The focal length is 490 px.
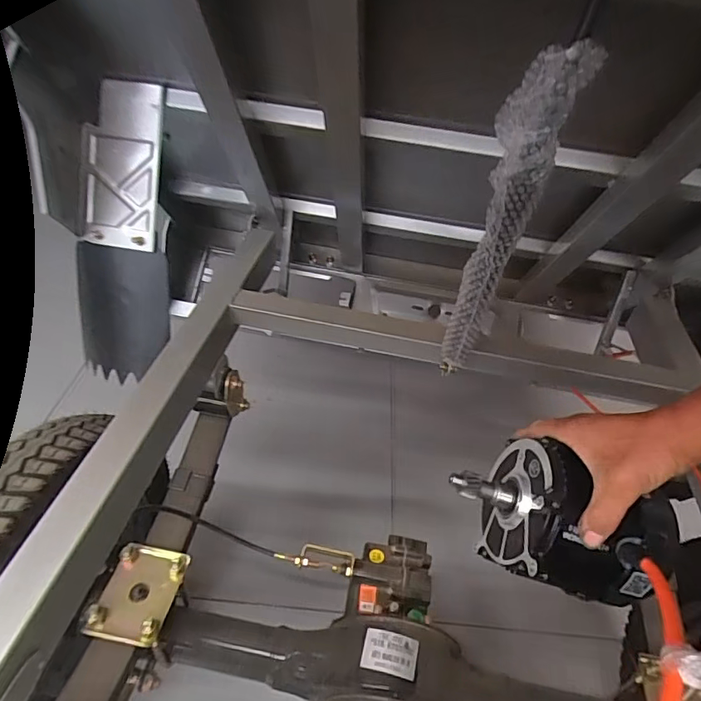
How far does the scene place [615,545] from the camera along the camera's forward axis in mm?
421

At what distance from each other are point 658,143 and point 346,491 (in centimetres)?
86.5

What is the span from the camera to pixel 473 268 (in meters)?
0.452

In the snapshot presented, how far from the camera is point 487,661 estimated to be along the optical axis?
33.37 inches

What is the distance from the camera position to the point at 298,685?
1.893 feet

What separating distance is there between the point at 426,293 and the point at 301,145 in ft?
1.315

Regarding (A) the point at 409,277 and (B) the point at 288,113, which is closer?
(B) the point at 288,113

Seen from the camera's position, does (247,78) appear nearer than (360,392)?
Yes

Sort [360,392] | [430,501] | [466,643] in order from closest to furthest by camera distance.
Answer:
[466,643]
[430,501]
[360,392]

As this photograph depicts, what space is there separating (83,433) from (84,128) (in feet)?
1.348

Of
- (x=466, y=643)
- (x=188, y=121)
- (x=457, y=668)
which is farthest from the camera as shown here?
(x=466, y=643)

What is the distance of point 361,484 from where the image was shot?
3.658 feet

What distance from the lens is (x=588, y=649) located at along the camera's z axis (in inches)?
33.69

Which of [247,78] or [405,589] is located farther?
[247,78]

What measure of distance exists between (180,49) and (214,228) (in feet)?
1.974

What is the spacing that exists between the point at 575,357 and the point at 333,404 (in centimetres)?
79.1

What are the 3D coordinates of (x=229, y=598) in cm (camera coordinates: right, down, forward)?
(-22.3, 45.7, 89.8)

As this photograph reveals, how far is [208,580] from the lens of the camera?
910 mm

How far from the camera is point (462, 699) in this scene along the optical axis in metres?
0.551

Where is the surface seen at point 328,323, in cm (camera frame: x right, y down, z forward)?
(-2.9, -3.5, 63.3)

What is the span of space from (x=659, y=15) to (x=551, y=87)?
12.7cm

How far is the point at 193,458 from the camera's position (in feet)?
2.270

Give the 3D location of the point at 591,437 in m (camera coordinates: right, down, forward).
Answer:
(0.214, 0.077, 0.431)
